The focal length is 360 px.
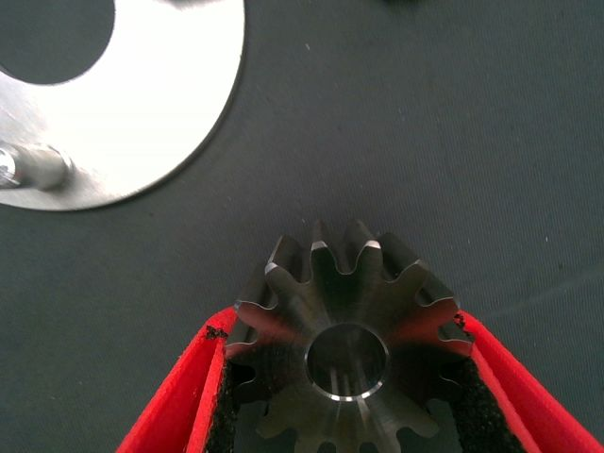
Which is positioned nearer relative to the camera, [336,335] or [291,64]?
[336,335]

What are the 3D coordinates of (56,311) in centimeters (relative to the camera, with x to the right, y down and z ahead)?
(-10.1, 3.6, 14.4)

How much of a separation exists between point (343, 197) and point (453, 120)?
0.176 feet

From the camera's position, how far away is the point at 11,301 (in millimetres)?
141

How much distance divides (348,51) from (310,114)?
2.8 cm

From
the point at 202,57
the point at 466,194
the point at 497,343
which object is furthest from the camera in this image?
the point at 466,194

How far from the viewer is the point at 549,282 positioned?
15.7 cm

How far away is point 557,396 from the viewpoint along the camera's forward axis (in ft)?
0.540

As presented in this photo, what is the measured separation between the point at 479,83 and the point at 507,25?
24 millimetres

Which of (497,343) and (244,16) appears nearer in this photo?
(497,343)

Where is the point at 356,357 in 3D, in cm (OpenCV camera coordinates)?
(1.0, 2.7, 7.3)

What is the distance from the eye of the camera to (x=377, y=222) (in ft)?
0.487

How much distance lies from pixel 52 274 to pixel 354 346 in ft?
0.424

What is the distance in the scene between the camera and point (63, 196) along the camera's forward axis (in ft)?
0.429

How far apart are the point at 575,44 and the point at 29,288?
0.776ft

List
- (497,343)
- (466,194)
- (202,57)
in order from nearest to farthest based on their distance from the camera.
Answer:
(497,343) → (202,57) → (466,194)

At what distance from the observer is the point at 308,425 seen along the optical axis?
0.073 meters

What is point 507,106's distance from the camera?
0.476ft

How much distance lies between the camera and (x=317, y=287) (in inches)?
2.72

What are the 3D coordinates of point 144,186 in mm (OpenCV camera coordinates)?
(-60, -13, 132)

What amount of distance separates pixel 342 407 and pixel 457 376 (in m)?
0.024

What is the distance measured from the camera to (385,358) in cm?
7.2

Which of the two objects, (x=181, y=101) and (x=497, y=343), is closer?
(x=497, y=343)
